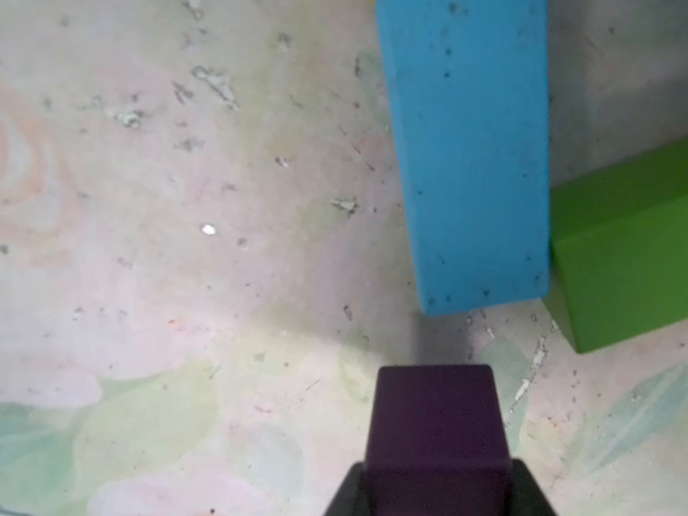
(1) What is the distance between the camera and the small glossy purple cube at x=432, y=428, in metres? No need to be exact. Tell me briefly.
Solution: The z-distance from the camera to the small glossy purple cube at x=432, y=428 is 0.09 m.
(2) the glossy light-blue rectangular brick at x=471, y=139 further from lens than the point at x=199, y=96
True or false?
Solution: False
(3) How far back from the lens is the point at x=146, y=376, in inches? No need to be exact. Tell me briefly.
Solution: The distance from the camera to the point at x=146, y=376 is 5 in.
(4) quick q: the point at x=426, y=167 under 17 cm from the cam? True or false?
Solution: True
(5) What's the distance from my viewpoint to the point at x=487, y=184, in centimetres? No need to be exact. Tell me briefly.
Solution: The point at x=487, y=184 appears at a camera distance of 7 cm.
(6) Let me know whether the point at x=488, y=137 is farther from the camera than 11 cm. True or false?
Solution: False
